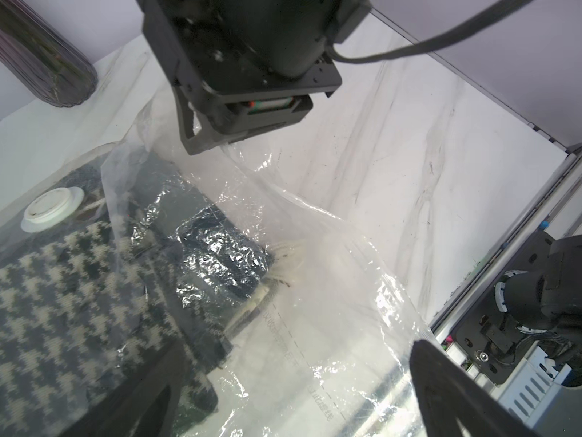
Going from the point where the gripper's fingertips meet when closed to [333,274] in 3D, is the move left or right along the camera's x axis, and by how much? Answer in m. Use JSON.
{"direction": "right", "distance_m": 0.056}

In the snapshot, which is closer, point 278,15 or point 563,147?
point 278,15

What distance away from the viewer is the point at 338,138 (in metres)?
0.412

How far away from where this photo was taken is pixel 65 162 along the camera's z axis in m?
0.431

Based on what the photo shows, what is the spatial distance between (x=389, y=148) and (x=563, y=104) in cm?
29.0

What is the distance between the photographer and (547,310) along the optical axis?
0.225m

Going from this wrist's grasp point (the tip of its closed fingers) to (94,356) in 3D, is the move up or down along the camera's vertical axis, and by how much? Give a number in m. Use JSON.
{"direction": "down", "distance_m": 0.052}

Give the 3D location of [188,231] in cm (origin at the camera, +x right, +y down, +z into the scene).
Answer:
(-10.5, 1.3, 25.9)

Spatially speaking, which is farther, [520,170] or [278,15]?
[520,170]

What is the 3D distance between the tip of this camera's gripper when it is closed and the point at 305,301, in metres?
0.247

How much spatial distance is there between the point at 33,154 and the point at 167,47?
51.9 cm

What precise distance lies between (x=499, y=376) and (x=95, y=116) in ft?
2.373

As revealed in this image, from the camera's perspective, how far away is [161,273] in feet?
0.764

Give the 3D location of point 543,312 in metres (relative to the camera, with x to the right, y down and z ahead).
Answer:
(0.251, 0.087, 0.230)

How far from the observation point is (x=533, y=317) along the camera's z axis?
0.266 meters

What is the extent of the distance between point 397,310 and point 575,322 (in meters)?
0.164

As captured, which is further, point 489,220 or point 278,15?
point 489,220

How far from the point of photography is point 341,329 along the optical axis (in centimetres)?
32.2

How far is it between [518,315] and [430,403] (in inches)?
12.01

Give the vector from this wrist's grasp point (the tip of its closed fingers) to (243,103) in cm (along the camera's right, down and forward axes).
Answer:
(-2.6, -9.6, 1.2)

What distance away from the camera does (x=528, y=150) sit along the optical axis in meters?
0.382

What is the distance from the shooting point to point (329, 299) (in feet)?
1.097

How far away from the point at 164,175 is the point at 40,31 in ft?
1.109

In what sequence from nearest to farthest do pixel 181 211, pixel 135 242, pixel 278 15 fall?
pixel 278 15, pixel 135 242, pixel 181 211

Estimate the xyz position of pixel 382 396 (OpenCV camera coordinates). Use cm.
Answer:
(11.2, 20.4, 29.6)

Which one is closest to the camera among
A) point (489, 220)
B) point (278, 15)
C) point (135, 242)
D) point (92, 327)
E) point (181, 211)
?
point (278, 15)

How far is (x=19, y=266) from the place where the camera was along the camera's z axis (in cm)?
21.6
